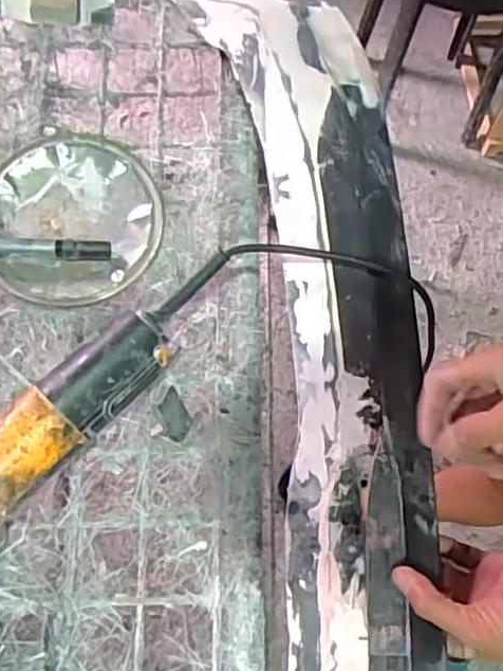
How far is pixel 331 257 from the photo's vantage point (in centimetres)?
48.9

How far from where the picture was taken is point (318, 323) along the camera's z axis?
0.486 meters

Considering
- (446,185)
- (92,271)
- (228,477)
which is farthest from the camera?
(446,185)

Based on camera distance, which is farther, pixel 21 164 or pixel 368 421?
pixel 21 164

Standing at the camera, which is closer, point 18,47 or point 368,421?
point 368,421

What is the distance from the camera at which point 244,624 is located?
45.7cm

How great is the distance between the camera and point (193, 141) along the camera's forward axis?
23.63 inches

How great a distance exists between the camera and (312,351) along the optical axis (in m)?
0.483

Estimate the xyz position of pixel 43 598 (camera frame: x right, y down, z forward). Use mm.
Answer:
(-150, 190, 473)

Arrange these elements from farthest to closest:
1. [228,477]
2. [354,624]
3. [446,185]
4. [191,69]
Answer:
[446,185], [191,69], [228,477], [354,624]

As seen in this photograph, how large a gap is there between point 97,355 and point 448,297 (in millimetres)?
1098

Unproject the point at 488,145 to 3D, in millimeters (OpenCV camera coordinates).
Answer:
(553, -440, 1555)

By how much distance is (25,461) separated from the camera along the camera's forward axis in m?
0.447

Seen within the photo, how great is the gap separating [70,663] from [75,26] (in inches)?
21.62

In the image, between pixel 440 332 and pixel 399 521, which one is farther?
pixel 440 332

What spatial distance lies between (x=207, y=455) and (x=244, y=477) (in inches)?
1.29

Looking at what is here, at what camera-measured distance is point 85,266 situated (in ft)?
1.821

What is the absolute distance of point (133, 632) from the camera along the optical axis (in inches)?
18.23

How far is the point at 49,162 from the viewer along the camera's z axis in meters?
0.576

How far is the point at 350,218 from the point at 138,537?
0.947ft

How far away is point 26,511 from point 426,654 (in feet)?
1.000

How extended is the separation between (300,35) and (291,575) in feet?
1.445

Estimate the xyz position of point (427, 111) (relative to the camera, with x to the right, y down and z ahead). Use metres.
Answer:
(0.424, -0.536, 1.618)
